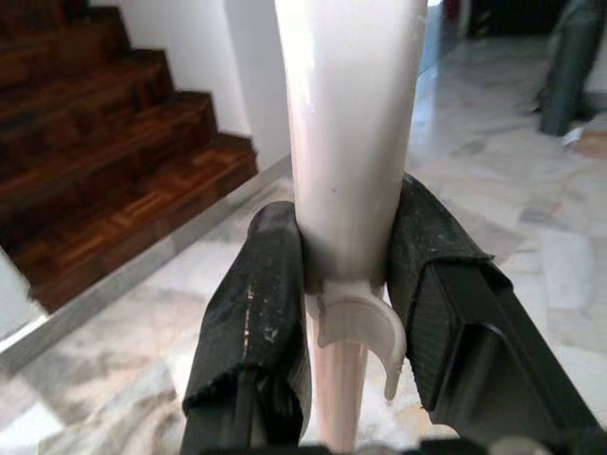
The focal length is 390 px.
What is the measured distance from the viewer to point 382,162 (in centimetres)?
6.8

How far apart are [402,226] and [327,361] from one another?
48mm

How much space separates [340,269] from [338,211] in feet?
0.046

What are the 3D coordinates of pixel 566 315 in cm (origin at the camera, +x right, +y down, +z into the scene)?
(65.6, 23.3, 95.9)

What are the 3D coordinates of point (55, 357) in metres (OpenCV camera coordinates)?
(-0.689, 0.376, 1.062)

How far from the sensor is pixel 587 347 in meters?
0.883

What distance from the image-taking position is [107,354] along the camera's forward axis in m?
1.049

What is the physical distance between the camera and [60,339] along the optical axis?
1.100 metres

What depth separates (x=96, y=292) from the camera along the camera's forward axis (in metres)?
1.157

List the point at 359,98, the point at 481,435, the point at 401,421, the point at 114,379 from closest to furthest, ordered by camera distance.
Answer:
1. the point at 359,98
2. the point at 481,435
3. the point at 401,421
4. the point at 114,379

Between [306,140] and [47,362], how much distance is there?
1.276m

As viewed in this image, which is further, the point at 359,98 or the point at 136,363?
the point at 136,363

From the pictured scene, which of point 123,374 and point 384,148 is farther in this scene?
point 123,374

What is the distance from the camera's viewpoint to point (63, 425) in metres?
0.902

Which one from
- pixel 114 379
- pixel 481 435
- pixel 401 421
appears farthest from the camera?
pixel 114 379

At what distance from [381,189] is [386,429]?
0.861m

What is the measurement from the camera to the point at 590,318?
943mm

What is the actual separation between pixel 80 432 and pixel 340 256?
107.2 centimetres

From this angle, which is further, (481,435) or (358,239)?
(481,435)

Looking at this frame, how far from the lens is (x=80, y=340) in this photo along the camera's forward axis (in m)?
1.101

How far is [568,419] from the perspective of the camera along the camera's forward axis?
76 mm

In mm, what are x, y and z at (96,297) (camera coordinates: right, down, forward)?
(-629, 227, 1160)
